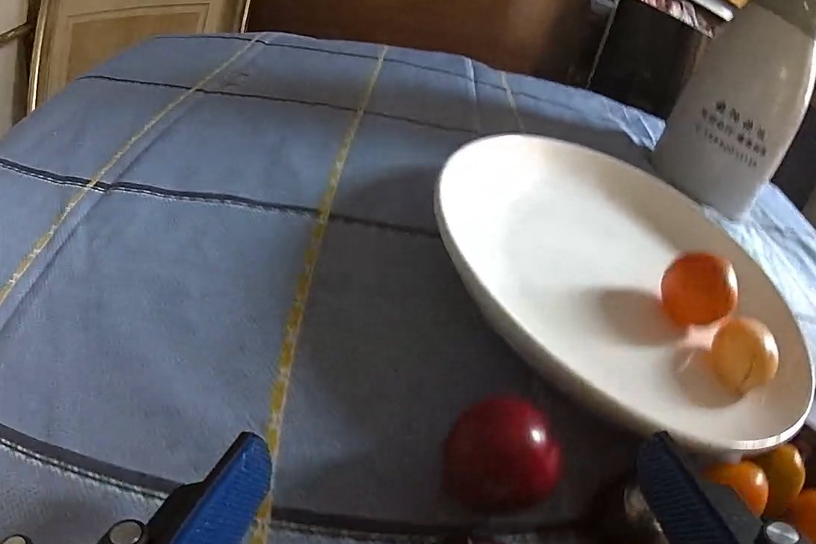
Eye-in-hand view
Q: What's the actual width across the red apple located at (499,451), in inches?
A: About 1.5 inches
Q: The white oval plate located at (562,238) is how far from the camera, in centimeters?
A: About 28.4 centimeters
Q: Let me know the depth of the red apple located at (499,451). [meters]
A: About 0.136 meters
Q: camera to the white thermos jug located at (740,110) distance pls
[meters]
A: About 0.369 meters
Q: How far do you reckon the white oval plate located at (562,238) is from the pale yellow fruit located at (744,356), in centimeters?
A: About 13.4 centimeters
